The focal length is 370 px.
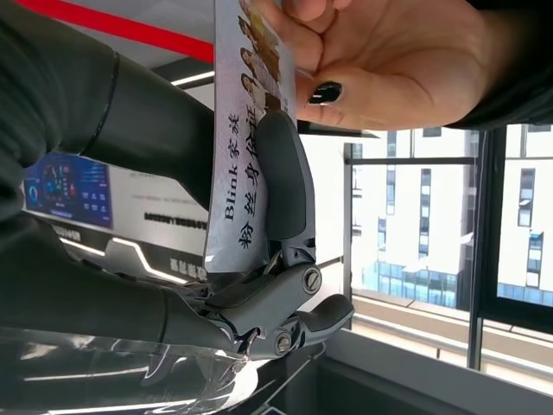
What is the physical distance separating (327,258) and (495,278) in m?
1.603

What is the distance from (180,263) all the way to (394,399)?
2.680 metres

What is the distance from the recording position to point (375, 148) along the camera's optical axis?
4204mm

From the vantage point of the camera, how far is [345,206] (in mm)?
4232

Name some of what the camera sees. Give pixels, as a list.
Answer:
- card (242, 139)

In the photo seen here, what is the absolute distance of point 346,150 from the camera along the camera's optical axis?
13.813 feet

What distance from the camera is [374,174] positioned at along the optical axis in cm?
417.3

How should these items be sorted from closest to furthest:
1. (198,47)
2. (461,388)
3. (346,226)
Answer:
(198,47)
(461,388)
(346,226)

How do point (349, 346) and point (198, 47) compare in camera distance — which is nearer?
point (198, 47)

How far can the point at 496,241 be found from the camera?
3.122 m

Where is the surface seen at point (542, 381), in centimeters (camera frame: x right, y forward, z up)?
(229.8, 311.8, -150.7)

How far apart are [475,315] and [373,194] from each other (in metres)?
1.621

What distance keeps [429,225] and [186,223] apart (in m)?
2.662

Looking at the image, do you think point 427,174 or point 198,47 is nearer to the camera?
point 198,47

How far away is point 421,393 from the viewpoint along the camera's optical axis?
10.022 feet

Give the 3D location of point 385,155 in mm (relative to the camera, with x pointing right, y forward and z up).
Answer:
(1214, 4109, 579)

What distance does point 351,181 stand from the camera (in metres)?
4.255

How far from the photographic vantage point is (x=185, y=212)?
14.195 ft
